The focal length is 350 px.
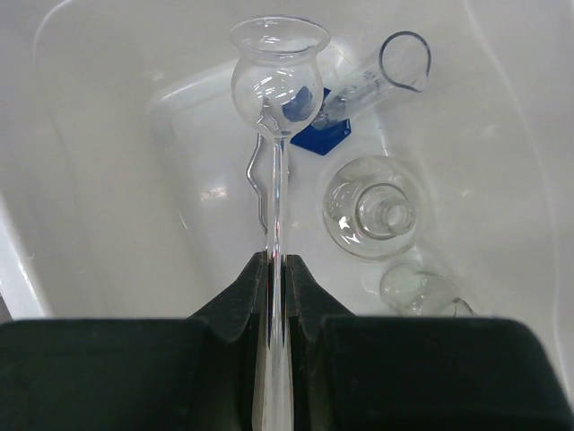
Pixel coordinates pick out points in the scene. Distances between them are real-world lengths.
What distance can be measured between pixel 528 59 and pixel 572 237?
8.2 centimetres

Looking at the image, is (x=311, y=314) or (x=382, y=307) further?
(x=382, y=307)

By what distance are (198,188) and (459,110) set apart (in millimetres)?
197

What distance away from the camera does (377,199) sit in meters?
0.234

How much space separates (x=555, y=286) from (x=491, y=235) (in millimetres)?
44

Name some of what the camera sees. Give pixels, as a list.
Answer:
- small clear flask (372,216)
- measuring cylinder (377,75)
- glass thistle tube (276,75)

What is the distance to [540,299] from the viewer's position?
191mm

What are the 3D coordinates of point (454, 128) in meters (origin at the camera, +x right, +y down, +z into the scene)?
(0.104, -0.055, 0.211)

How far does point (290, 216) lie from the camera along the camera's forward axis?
0.298m

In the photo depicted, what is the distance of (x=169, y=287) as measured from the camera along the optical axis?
0.295 m

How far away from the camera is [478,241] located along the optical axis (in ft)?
0.746

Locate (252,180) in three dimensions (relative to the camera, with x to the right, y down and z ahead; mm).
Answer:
(-25, -33, 292)

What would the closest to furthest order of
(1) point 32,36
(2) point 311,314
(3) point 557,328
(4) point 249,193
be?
(2) point 311,314 < (1) point 32,36 < (3) point 557,328 < (4) point 249,193

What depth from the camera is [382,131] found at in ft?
0.963

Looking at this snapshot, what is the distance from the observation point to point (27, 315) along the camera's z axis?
0.117 meters

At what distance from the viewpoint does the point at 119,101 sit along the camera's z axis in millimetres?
238

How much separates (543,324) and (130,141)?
28.5 cm

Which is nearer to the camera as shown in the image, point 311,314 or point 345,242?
point 311,314
